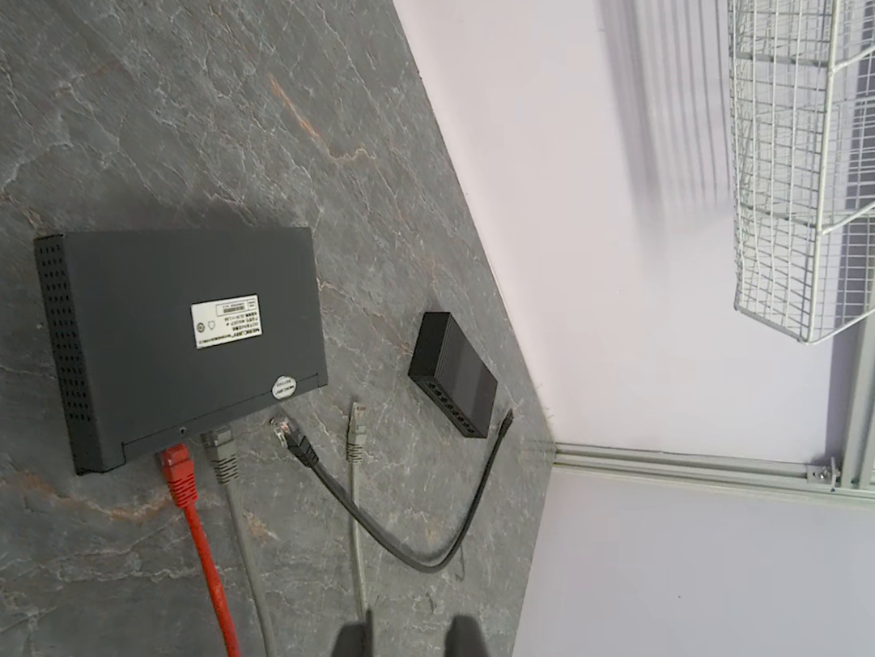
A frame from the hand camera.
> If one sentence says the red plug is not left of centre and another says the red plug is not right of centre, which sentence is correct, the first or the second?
the second
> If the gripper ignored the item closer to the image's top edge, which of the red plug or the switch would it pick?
the red plug
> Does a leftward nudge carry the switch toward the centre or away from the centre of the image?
away from the centre
